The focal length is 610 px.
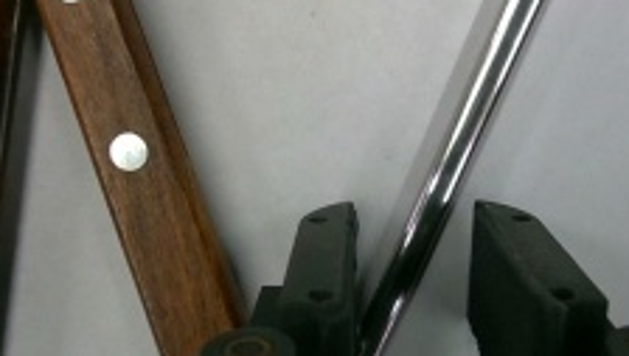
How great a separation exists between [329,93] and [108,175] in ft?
0.130

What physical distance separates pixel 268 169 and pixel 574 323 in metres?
0.060

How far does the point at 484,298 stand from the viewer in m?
0.087

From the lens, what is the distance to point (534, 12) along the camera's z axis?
106mm

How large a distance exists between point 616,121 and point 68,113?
0.097m

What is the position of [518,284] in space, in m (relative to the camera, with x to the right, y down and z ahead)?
(0.026, 0.013, 0.074)

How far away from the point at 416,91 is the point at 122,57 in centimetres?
4.9

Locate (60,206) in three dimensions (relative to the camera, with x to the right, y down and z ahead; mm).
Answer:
(-45, 5, 111)

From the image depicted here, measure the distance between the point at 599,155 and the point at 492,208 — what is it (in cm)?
2.3

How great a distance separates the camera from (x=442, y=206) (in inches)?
4.24

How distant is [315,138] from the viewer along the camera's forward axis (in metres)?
0.109

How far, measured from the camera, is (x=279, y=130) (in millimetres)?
109

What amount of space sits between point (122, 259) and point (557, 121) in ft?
0.268

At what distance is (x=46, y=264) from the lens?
11.2 centimetres

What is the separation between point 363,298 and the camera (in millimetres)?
109

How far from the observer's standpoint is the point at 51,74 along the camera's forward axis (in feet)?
0.364

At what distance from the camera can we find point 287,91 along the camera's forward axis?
10.9 centimetres

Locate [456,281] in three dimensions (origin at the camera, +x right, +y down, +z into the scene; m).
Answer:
(0.026, 0.019, 0.108)
